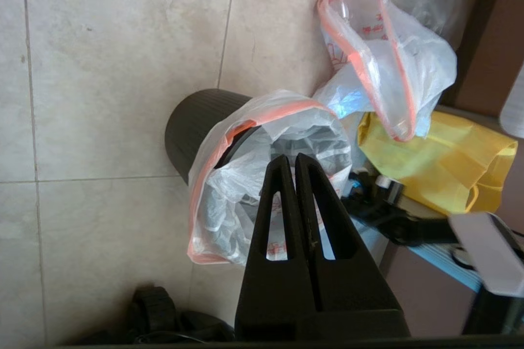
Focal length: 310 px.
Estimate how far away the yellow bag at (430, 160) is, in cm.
80.2
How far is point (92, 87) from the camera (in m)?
0.520
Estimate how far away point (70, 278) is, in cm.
62.1
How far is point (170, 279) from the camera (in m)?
0.755
